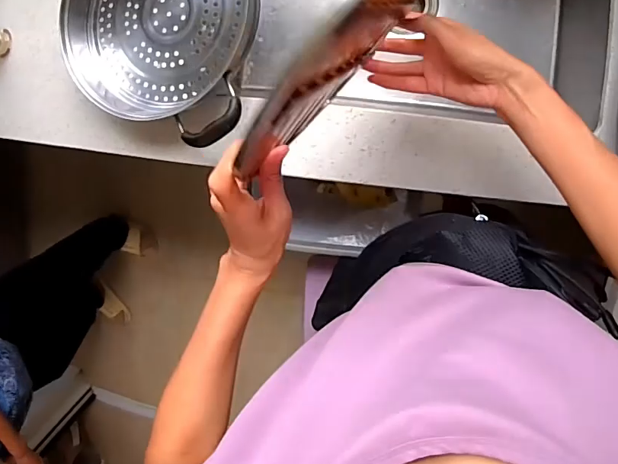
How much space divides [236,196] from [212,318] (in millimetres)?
135

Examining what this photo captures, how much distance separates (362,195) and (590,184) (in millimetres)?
572

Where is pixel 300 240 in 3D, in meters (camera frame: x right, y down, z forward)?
(-0.014, 0.013, 0.776)

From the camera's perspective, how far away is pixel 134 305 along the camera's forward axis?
1.702 m

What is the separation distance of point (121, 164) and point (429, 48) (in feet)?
4.324

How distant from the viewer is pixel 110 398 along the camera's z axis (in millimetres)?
1893

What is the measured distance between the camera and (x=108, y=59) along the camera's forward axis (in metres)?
0.599

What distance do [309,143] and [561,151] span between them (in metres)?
0.316

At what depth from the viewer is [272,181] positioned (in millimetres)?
367

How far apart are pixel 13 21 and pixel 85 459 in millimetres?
2069

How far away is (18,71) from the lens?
0.632m

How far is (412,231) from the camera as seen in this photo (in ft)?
1.536

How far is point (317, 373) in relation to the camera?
337 millimetres

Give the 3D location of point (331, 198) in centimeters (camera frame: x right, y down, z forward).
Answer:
(4.3, -6.5, 90.7)

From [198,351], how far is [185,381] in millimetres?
31

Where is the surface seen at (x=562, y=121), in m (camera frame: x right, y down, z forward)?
(0.216, -0.090, 0.351)

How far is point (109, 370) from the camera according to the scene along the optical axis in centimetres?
186.7

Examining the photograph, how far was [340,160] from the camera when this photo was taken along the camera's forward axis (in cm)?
58.4
